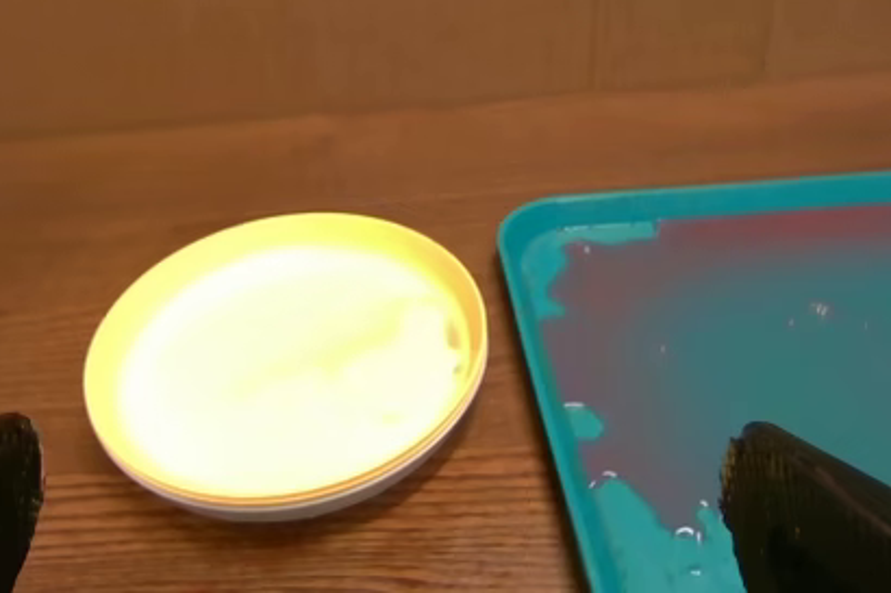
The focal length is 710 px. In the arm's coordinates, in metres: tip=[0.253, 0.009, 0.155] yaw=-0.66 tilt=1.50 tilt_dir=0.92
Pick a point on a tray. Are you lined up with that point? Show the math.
Tray: at (844, 307)
Where the gripper would land if lowered straight down: below the image
Error right in the image: about 0.216 m
Error up in the image: about 0.209 m
Image right, in the arm's axes = (cos(yaw), sin(yaw)) = (cos(-0.66), sin(-0.66)) = (0.790, -0.613)
Image up, in the arm's axes = (-sin(yaw), cos(yaw)) = (0.613, 0.790)
Move = error right * image right + error up * image up = 0.216 * (0.790, -0.613) + 0.209 * (0.613, 0.790) = (0.299, 0.033) m
New position = tip + move = (0.253, 0.009) + (0.299, 0.033) = (0.552, 0.042) m
Length of the move = sqrt(0.299^2 + 0.033^2) = 0.301 m
Lined up (within 0.02 m)? 0.301 >= 0.02, so no
